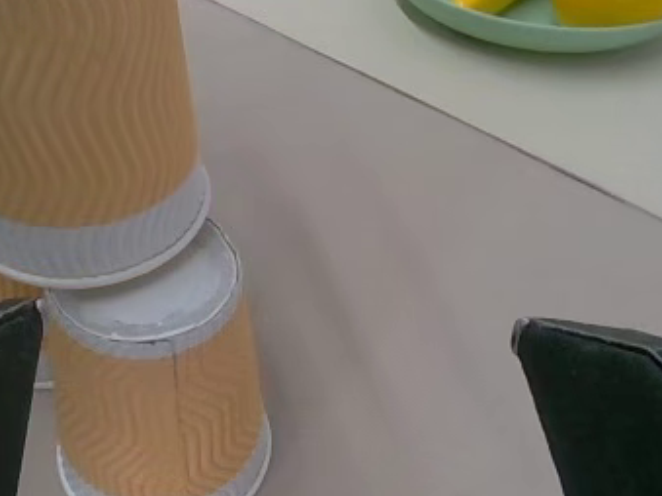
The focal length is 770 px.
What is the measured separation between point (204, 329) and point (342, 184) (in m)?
0.180

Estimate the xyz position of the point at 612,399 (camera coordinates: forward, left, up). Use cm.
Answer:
(8.5, -2.9, -1.6)

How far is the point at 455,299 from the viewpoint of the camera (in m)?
0.309

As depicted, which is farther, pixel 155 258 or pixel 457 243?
pixel 457 243

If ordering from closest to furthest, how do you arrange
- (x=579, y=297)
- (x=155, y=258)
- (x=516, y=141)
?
(x=155, y=258) → (x=579, y=297) → (x=516, y=141)

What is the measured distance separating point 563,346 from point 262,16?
16.54 inches

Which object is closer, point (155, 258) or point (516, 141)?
point (155, 258)

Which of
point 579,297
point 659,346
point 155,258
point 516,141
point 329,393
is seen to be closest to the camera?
point 659,346

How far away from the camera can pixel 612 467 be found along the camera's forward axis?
0.278ft

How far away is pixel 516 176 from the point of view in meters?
0.373

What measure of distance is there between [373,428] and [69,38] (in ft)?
0.538

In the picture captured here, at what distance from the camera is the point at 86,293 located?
18.9 centimetres

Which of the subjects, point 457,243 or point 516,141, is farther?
point 516,141

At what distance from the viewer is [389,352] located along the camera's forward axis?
0.940ft

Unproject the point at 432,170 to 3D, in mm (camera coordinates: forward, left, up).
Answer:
(374, -46, 36)

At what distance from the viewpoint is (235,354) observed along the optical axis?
207mm

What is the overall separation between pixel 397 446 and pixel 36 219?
0.467 feet

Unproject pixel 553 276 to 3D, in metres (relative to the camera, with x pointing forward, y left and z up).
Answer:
(0.324, -0.088, -0.012)

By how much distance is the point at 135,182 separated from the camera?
0.178m

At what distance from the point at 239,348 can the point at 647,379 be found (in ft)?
0.460

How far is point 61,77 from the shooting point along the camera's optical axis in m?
0.157

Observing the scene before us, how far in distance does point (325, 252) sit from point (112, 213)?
0.155m

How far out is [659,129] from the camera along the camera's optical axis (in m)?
0.409
